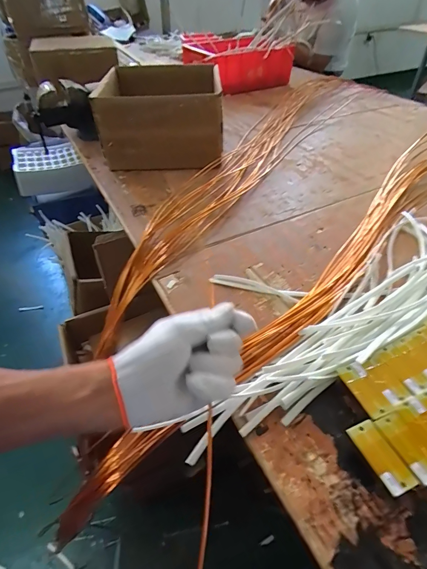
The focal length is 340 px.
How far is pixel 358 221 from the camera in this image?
2.363 ft

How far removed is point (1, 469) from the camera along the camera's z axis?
105.9 centimetres

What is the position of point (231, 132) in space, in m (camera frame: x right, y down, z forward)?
(0.057, -0.480, 1.067)

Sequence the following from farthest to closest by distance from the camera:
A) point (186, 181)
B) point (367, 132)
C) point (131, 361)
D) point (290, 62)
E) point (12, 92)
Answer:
point (12, 92) > point (290, 62) > point (367, 132) > point (186, 181) > point (131, 361)

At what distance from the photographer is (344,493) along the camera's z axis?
1.181 feet

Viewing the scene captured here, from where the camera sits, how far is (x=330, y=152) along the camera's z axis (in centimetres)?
101.0

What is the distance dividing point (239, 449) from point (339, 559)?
811 millimetres

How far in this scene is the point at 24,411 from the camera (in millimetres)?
301

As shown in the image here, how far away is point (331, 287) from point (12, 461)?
3.686 ft

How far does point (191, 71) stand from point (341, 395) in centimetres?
99.7

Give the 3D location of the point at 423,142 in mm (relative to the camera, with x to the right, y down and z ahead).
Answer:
(592, -399, 954)

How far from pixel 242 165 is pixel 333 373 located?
25.59 inches

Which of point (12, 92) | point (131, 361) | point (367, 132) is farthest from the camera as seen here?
point (12, 92)

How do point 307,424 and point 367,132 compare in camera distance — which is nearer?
point 307,424

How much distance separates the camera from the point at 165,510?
0.996 m

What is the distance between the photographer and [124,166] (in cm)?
88.2

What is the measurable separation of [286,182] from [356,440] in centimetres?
66.2

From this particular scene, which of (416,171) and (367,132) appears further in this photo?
(367,132)

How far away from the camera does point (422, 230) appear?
26.17 inches

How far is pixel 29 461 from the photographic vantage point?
3.529 feet

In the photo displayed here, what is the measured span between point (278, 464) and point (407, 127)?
1264 mm

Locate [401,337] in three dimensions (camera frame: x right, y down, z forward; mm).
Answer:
(258, 73, 464)

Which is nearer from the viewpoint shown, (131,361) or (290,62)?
(131,361)
